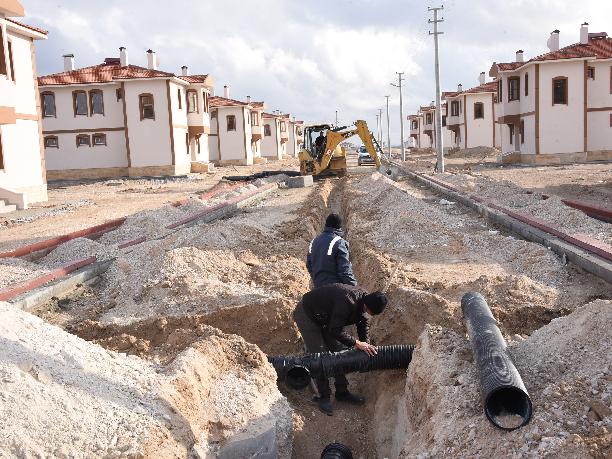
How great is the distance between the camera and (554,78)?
1104 inches

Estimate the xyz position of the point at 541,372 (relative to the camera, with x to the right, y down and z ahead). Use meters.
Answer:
(1.58, 0.96, 3.37)

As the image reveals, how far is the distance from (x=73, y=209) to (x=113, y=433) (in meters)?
15.2

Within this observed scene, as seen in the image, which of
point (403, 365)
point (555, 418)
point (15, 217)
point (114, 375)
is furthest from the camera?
point (15, 217)

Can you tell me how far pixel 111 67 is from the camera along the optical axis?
33.1m

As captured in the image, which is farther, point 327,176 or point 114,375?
point 327,176

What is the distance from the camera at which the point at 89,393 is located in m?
3.36

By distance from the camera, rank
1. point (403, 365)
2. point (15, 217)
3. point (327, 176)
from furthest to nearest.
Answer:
1. point (327, 176)
2. point (15, 217)
3. point (403, 365)

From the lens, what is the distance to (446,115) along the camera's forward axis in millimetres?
54037

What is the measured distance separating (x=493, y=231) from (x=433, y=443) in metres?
7.63

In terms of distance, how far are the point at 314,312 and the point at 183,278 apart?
2.67 m

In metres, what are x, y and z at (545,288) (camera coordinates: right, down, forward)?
(3.06, 0.75, 6.38)

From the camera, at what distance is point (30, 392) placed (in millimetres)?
3208

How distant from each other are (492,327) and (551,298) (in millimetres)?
2764

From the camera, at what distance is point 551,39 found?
35.3 m

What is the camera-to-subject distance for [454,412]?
129 inches

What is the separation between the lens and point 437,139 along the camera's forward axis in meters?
23.0

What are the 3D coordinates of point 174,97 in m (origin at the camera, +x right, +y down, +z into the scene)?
(-8.14, -8.16, 30.97)

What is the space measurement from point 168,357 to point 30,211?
564 inches

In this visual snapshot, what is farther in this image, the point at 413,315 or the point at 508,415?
the point at 413,315

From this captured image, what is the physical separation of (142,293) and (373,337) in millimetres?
3214

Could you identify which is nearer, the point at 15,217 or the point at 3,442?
the point at 3,442

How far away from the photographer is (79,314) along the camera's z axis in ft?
22.5
